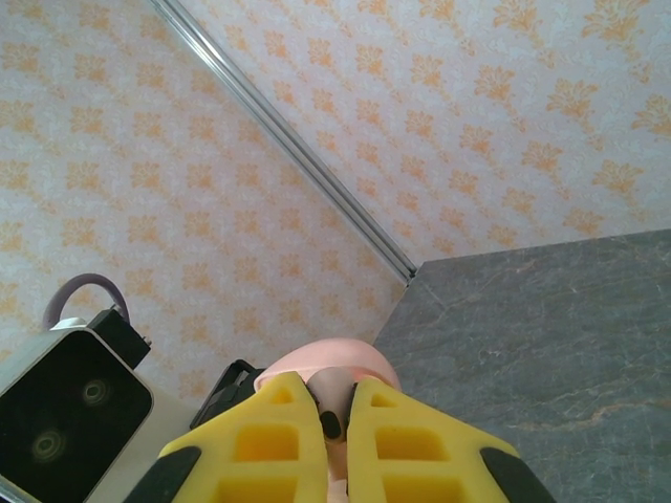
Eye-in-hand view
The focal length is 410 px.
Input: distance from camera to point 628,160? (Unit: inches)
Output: 19.7 in
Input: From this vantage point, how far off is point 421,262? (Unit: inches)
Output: 37.1 in
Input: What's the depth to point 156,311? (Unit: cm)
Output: 70.3 cm
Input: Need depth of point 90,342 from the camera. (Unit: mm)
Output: 130 mm
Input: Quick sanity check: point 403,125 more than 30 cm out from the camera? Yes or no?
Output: yes
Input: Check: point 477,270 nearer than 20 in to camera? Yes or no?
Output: no
